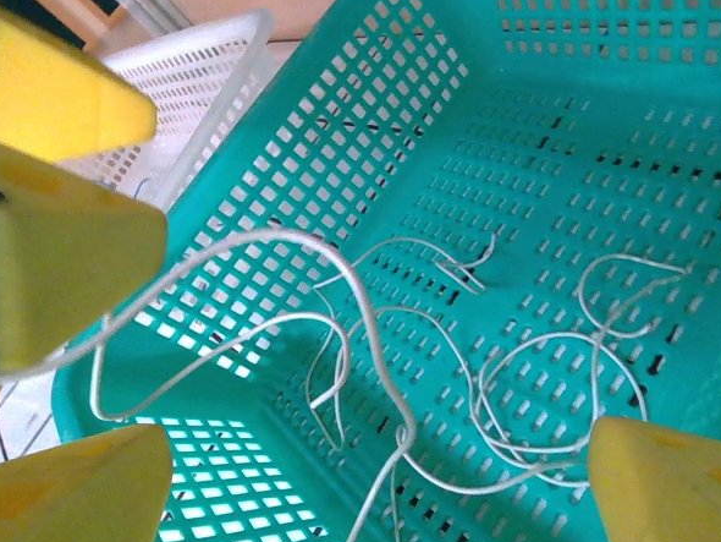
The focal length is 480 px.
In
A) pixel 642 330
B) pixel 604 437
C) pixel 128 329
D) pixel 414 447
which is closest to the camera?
pixel 604 437

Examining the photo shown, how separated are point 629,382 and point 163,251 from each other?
0.603 ft

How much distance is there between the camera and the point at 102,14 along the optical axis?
1.976ft

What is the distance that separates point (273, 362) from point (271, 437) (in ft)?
0.149

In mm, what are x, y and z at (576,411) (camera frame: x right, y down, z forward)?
(91, 59, 202)

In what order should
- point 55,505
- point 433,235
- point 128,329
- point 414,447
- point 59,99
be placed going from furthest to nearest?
point 433,235
point 128,329
point 414,447
point 59,99
point 55,505

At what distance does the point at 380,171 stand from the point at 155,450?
24.1 centimetres

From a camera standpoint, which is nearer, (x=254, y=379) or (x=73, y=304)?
(x=73, y=304)

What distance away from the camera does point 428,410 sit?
23.7 centimetres

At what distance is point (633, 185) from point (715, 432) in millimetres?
118

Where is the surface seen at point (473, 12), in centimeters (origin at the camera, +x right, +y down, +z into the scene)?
(7.0, -16.1, 29.7)

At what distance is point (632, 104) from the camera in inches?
10.07

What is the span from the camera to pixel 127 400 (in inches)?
9.54

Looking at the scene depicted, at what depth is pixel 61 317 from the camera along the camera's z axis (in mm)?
87

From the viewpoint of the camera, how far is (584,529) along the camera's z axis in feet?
0.582

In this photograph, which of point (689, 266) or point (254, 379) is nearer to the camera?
point (689, 266)

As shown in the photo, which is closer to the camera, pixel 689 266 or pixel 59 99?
pixel 59 99

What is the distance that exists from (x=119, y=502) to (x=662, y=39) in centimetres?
29.1

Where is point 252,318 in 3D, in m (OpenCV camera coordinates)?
(-0.065, 0.028, 0.289)

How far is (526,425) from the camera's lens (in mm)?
209

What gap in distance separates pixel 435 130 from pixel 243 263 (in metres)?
0.150

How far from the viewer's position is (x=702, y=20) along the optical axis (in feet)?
0.718

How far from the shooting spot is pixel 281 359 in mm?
301
